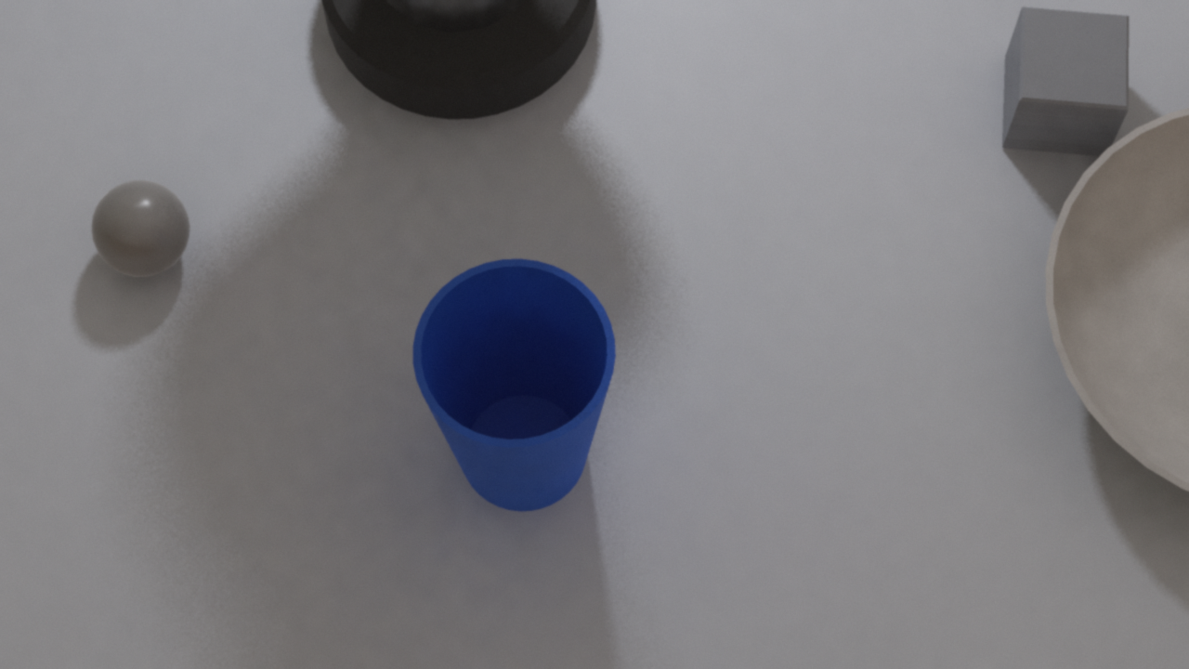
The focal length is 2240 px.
* **depth at the ball at column 140, row 228:** 90.1 cm
* **spatial distance the cup at column 516, row 377 to the ball at column 140, row 228:** 16.3 cm
* **measured depth of the cup at column 516, row 377:** 89.6 cm
* **depth reading for the block at column 1065, row 81:** 91.8 cm
* **the spot at column 1045, row 376 depth from viewpoint:** 91.7 cm
